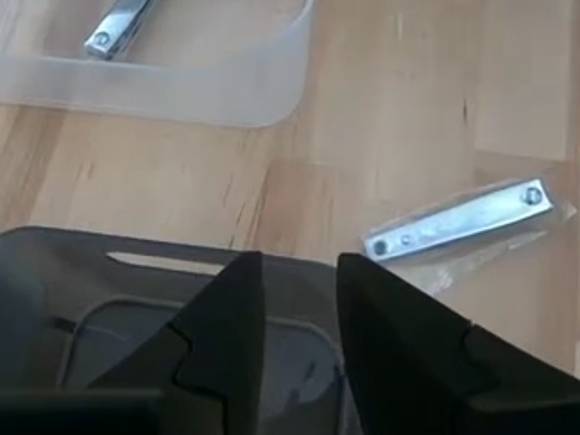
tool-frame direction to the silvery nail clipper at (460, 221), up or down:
down
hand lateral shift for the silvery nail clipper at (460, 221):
right 8 cm
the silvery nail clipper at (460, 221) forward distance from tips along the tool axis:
13 cm
